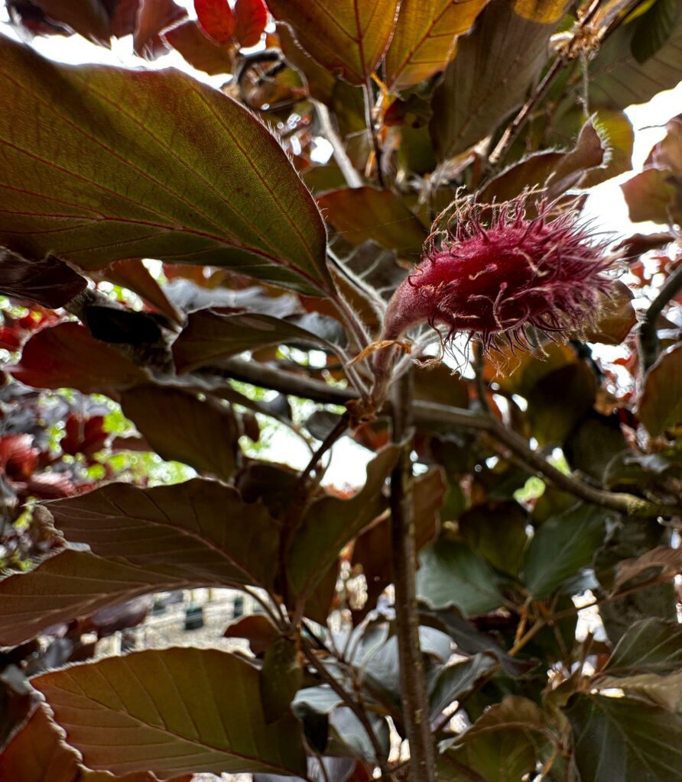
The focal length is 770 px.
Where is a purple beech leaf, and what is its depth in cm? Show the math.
Pixel: (170, 715)
Endpoints: (32, 683), (300, 735)
Apparent size = √((300 - 32)² + (735 - 683)²) = 273 px
Actual size ≈ 5.3 cm
Depth = focal length · actual size / apparent size = 770 · 5.3 / 273 = 14.9 cm
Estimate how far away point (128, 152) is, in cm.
11.1
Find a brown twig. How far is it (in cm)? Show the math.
Pixel: (346, 702)
Endpoints: (300, 639), (388, 772)
Apparent size = √((388 - 300)² + (772 - 639)²) = 159 px
Actual size ≈ 3.3 cm
Depth = focal length · actual size / apparent size = 770 · 3.3 / 159 = 16.0 cm
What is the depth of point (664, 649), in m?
0.155
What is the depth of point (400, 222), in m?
0.167
